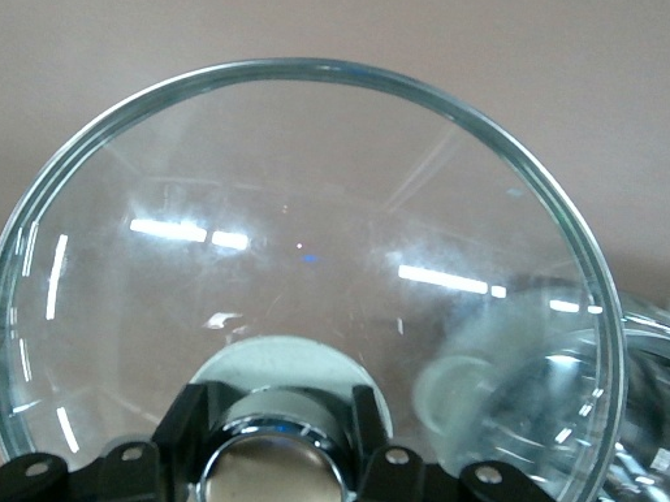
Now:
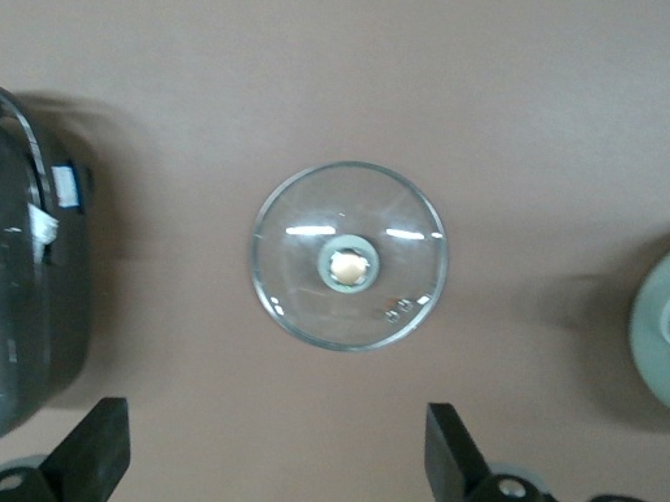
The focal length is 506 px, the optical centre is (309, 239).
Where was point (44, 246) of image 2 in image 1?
out of view
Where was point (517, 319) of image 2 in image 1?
hidden
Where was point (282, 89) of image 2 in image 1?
[63, 41]
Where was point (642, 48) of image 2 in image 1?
[486, 55]
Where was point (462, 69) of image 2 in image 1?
[271, 48]
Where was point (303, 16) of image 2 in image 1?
out of view
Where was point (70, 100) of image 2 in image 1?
out of view
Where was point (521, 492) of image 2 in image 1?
on the gripper
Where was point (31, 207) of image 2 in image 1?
out of view
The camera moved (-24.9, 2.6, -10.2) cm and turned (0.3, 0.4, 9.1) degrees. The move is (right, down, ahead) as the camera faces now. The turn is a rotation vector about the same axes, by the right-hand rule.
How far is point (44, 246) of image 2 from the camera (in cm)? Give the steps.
Match in image 1: out of view, so can't triangulate
Depth ≈ 50.9 cm
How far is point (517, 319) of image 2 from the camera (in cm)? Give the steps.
Match in image 1: hidden, so can't triangulate
Depth ≈ 62.8 cm
